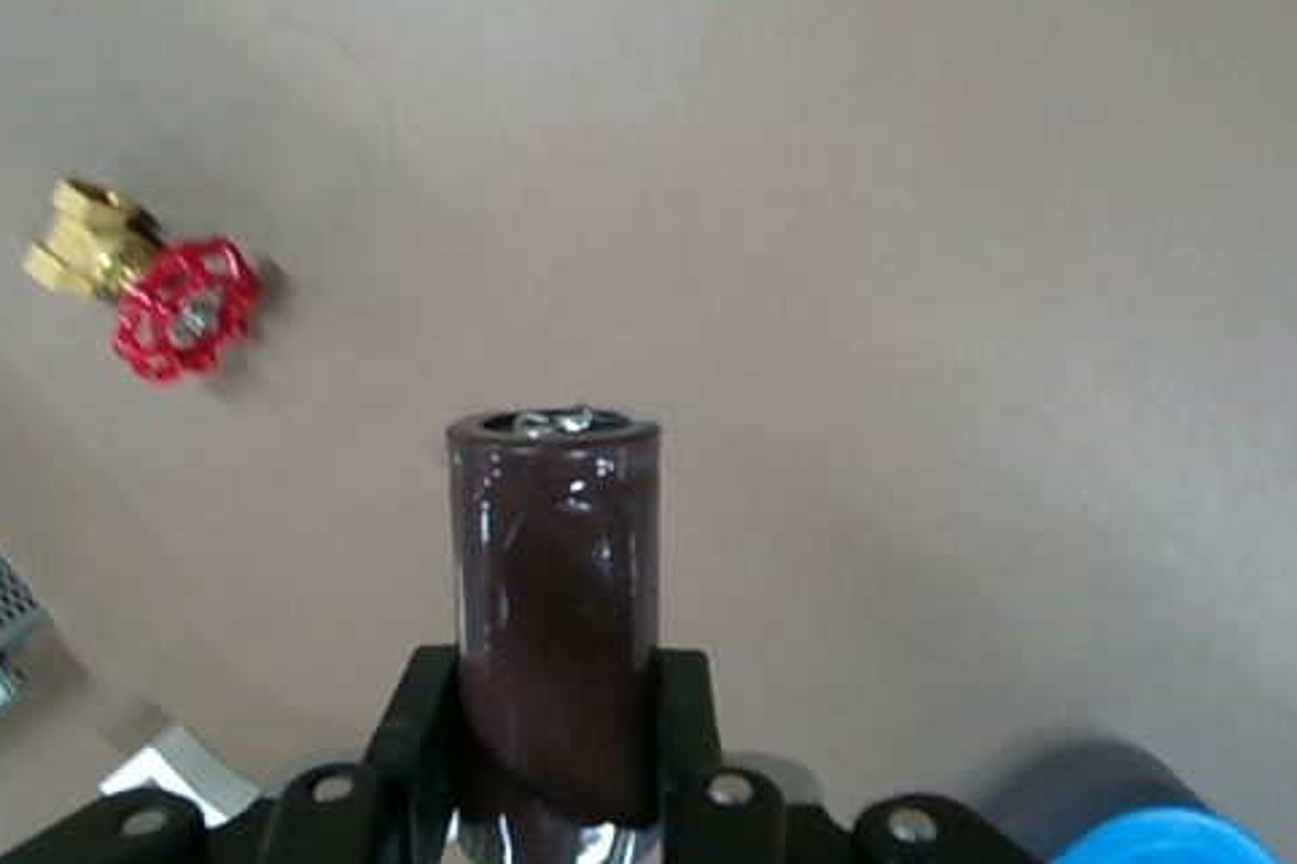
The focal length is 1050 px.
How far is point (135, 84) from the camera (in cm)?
35.6
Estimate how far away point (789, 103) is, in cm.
33.9
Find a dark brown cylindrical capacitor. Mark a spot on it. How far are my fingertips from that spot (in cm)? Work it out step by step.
Where the fingertips would meet: pixel (556, 744), depth ≈ 16.4 cm
Dark brown cylindrical capacitor: pixel (555, 639), depth ≈ 14.0 cm
Ahead = object depth − fingertip depth = 14.0 − 16.4 = -2.4 cm
Right of the fingertips ≈ 0.1 cm
Down from the fingertips ≈ -2.3 cm
Distance = √(ahead² + right² + down²) = √((-2.4)² + 0.1² + (-2.3)²) = 3.3 cm
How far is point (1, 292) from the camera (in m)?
0.371
